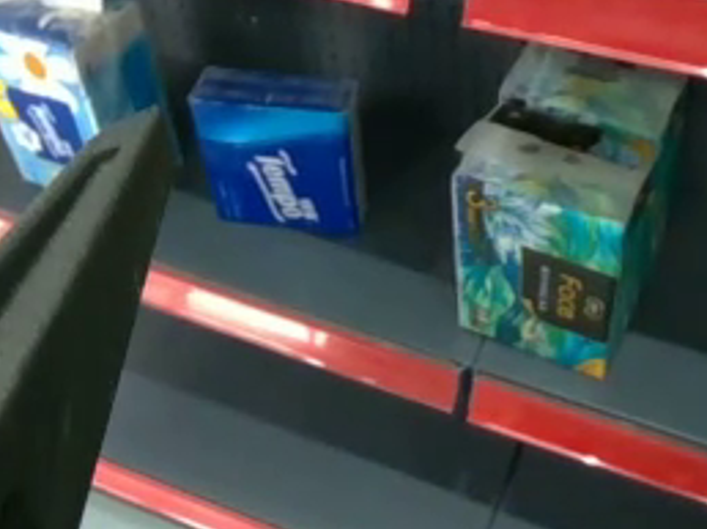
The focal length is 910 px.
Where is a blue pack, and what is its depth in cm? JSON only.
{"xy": [278, 127], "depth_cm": 79.7}
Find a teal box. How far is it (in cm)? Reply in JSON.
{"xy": [58, 58], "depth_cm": 79.7}
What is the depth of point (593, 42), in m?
0.473
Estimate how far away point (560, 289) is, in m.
0.688
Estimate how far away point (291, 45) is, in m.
0.997
